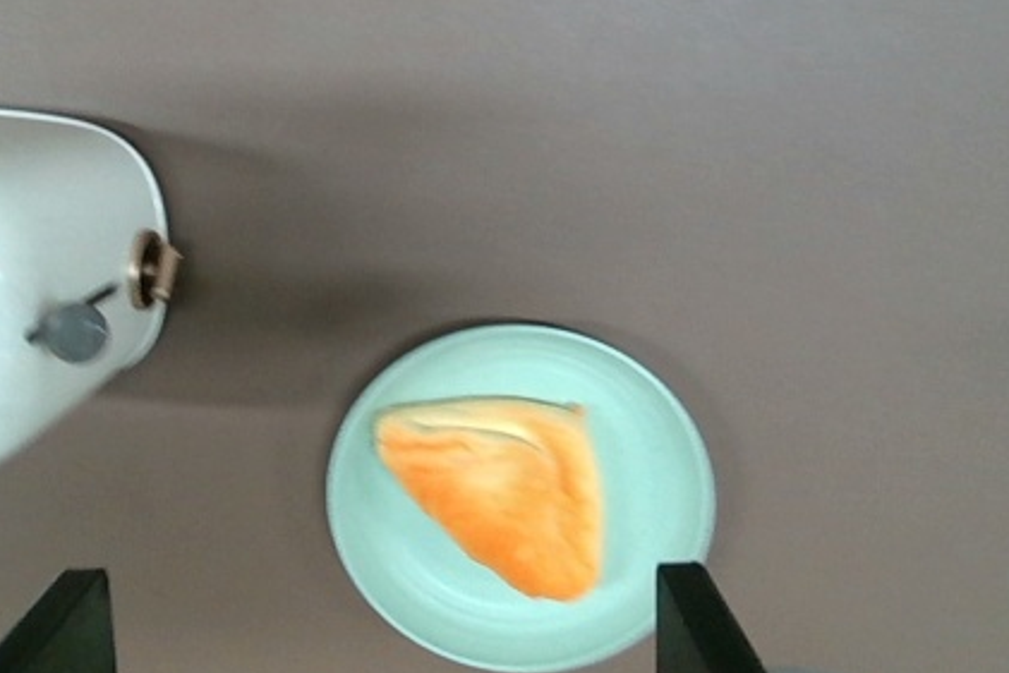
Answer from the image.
the plate at (633, 568) → the small grey toaster button at (70, 334) length	32.0 cm.
farthest of the plate and the small grey toaster button	The plate.
the small grey toaster button width estimate	2.5 cm.
